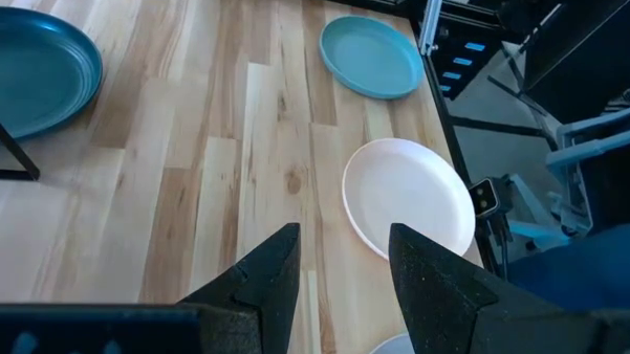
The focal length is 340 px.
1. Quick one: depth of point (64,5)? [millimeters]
474 mm from the camera.
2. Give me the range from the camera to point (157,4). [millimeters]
524 mm or so.
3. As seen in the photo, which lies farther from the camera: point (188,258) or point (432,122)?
The farther one is point (432,122).
